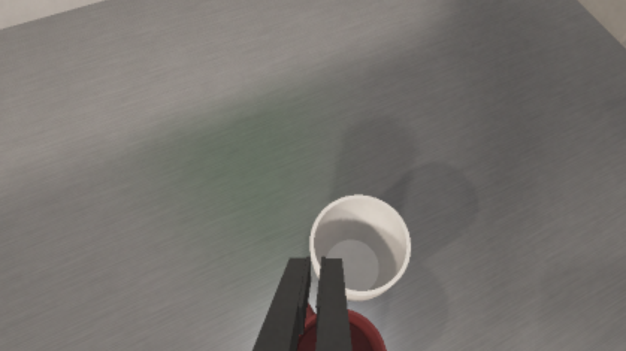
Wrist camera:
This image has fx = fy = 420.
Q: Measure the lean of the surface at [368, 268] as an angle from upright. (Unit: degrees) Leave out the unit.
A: 90
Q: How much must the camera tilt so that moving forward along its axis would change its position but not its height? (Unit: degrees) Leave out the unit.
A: 66
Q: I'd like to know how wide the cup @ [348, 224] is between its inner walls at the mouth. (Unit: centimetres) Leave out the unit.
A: 8.0
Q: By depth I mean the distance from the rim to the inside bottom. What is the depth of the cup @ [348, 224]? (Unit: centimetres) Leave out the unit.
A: 9.7
